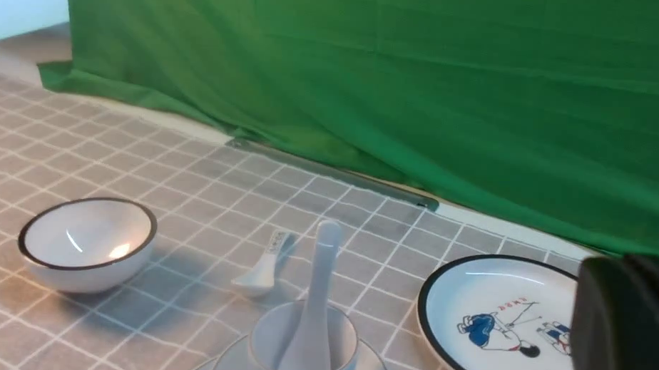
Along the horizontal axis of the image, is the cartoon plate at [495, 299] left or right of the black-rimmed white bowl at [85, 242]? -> right
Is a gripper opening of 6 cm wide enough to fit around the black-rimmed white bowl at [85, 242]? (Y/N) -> N
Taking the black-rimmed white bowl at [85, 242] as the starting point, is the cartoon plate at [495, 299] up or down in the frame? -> down
